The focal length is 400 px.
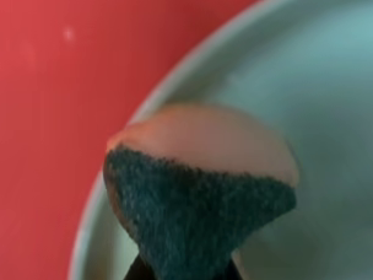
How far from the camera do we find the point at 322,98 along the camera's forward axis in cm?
10.5

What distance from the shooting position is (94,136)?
11.3 centimetres

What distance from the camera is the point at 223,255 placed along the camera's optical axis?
0.245ft

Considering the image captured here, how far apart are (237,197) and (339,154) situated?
1.84 inches

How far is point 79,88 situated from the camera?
110 millimetres

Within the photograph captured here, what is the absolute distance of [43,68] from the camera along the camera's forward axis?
0.107m

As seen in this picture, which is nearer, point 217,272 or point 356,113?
point 217,272

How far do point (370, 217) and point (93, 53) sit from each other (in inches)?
3.57

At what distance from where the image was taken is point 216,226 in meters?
0.074

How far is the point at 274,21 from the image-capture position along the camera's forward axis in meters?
0.097

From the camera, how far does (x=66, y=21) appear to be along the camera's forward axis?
106mm

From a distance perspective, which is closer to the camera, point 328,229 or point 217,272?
point 217,272

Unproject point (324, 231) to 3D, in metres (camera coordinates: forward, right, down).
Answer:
(0.114, 0.039, 0.026)

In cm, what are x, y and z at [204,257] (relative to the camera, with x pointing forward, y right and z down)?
(7.3, 0.3, 2.1)

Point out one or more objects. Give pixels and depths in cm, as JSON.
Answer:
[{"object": "sponge", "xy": [198, 196], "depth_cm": 7.3}]

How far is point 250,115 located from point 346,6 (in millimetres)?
36

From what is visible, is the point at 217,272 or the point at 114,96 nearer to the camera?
the point at 217,272
